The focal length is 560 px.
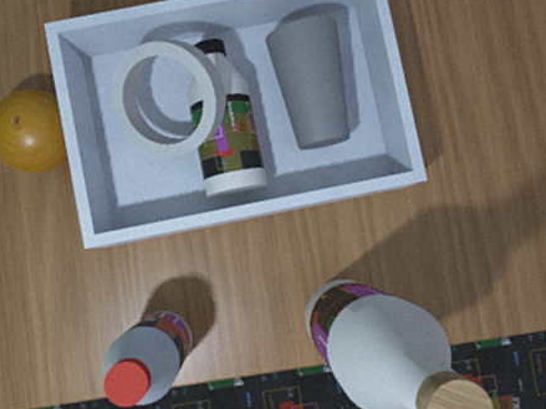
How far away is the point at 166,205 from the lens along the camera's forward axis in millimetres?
548

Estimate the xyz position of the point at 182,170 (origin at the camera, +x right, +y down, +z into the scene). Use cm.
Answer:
(-9.0, -3.3, 55.1)

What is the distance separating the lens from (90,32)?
49.6 cm

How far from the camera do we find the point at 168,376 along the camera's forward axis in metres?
0.418

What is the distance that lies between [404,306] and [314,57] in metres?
0.242

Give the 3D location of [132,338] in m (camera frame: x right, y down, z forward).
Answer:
(-0.106, 0.101, 0.418)

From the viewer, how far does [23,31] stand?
55.5cm

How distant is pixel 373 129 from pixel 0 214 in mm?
380

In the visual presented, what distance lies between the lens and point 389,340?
1.083ft

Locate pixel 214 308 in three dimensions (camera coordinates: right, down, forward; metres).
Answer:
(-0.057, 0.103, 0.547)

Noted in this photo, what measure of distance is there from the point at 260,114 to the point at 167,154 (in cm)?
11.5

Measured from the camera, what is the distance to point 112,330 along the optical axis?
0.541m

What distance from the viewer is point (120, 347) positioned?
413 millimetres

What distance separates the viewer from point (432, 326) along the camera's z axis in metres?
0.354

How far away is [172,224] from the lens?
476mm
